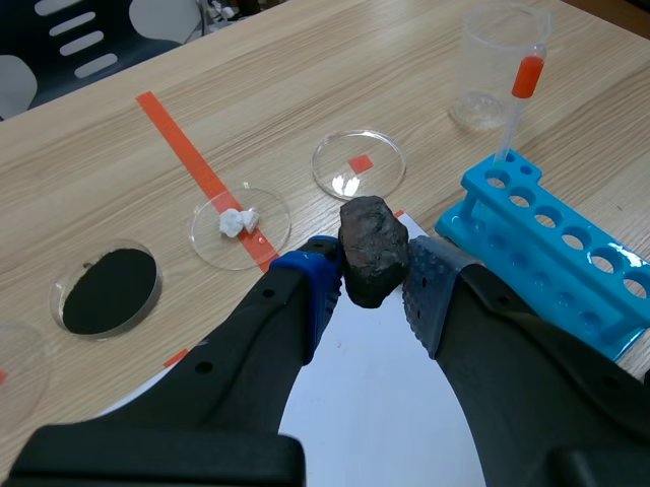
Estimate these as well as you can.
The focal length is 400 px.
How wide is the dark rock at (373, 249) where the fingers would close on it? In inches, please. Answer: 0.9 in
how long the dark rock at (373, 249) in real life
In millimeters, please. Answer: 40 mm
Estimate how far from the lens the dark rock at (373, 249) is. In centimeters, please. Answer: 14.0 cm
